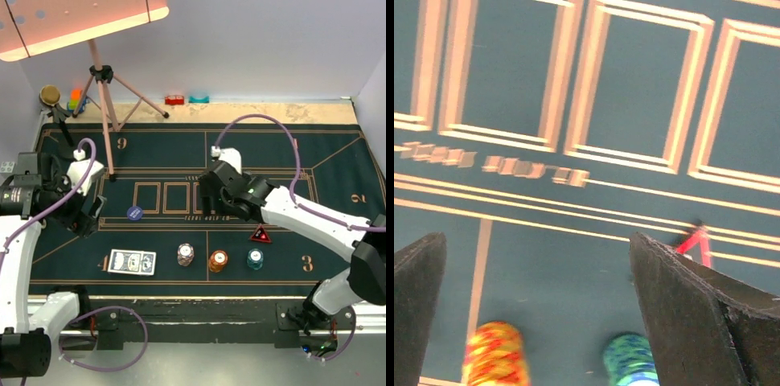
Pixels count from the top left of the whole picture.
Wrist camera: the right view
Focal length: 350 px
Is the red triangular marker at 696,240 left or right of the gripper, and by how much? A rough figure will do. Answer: Should be 12 cm to the right.
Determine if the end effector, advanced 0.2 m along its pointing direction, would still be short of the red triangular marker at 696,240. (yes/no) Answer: no
